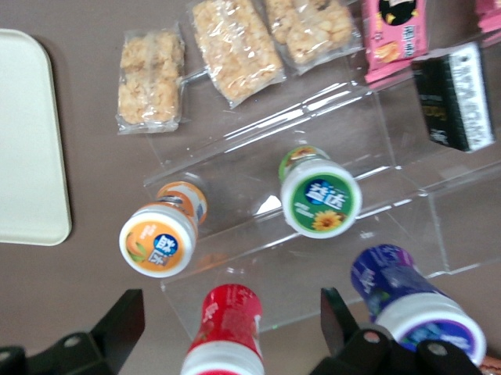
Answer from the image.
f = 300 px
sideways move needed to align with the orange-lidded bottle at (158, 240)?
6.0 centimetres to the left
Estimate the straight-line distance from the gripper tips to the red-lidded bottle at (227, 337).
About 6.3 centimetres
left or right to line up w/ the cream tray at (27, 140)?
Left
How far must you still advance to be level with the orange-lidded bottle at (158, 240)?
About 6.7 centimetres
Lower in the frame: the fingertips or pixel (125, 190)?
The fingertips
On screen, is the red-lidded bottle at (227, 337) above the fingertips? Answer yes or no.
No
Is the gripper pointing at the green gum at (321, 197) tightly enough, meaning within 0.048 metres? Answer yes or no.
No
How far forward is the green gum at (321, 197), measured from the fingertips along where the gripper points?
About 5.9 centimetres
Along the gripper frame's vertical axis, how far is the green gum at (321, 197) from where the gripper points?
4.0 centimetres up
